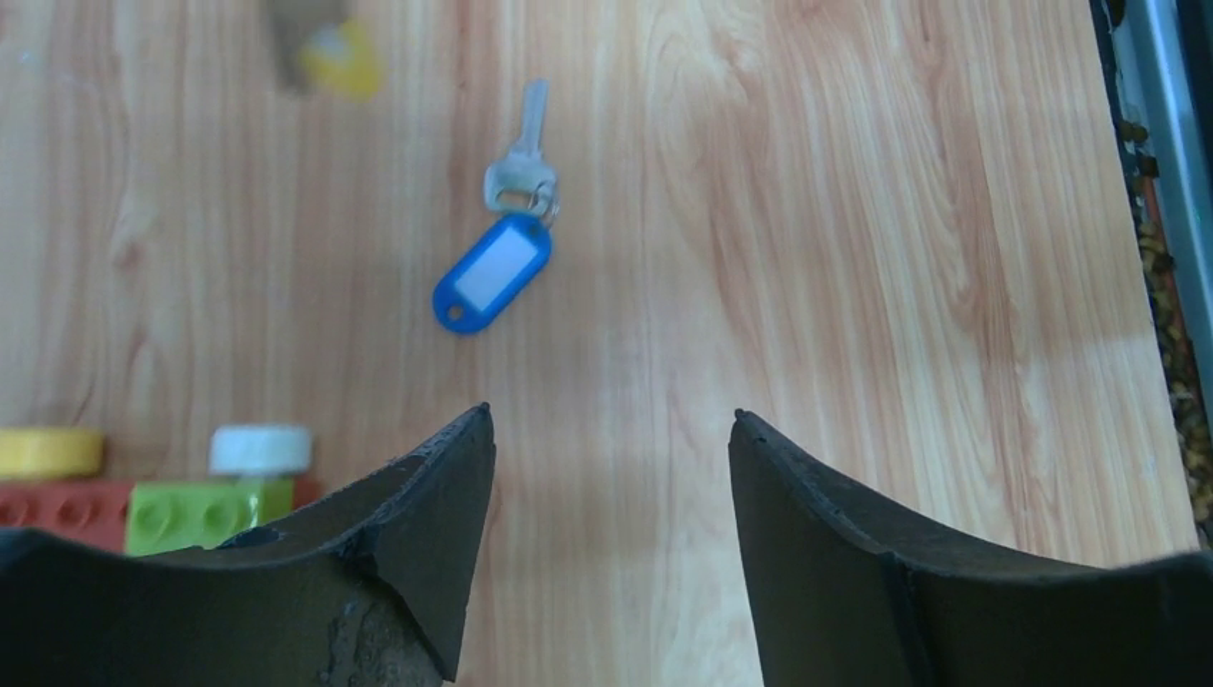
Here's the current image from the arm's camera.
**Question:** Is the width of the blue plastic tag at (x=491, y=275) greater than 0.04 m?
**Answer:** No.

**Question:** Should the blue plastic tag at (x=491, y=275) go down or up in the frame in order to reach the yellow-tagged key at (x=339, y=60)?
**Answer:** up

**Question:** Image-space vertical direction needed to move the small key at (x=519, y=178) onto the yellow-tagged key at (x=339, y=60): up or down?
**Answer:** up

